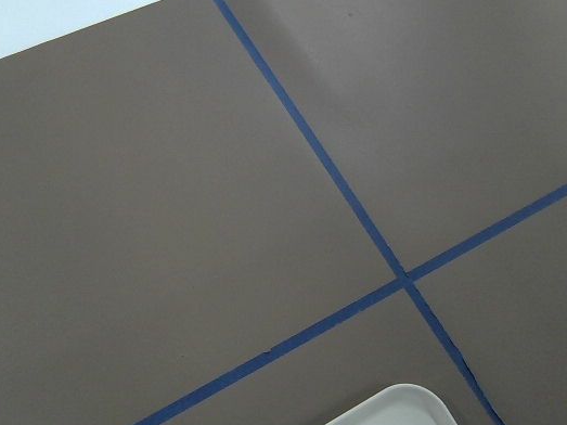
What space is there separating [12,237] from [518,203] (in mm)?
461

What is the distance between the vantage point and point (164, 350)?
40.8cm

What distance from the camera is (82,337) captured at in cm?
41.1

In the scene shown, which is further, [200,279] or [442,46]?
[442,46]

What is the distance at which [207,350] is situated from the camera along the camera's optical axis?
0.408m

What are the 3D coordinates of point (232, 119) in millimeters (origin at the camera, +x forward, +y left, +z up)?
(504, 50, 92)

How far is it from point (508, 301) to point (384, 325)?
112 mm

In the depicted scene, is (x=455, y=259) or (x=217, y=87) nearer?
(x=455, y=259)

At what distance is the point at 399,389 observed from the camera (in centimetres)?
39.1

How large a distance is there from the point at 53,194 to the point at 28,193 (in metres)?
0.023

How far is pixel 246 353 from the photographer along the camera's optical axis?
0.408m

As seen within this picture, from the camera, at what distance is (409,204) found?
0.468 m

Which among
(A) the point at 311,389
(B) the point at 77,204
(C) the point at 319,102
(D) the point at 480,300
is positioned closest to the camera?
(A) the point at 311,389

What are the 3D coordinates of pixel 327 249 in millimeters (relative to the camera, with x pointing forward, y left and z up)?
(447, -40, -33)

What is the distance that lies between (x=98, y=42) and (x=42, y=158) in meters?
0.145

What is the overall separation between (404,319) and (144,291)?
0.727 feet

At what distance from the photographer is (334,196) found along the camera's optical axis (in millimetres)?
470

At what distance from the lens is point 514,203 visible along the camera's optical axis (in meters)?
0.470

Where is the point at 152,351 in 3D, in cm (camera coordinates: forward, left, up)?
(40.7, 10.6, -11.3)

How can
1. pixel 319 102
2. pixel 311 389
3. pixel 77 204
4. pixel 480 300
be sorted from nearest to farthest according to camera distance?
pixel 311 389, pixel 480 300, pixel 77 204, pixel 319 102

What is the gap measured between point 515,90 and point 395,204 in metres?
0.191

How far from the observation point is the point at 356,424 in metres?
0.384

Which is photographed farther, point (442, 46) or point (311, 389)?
point (442, 46)
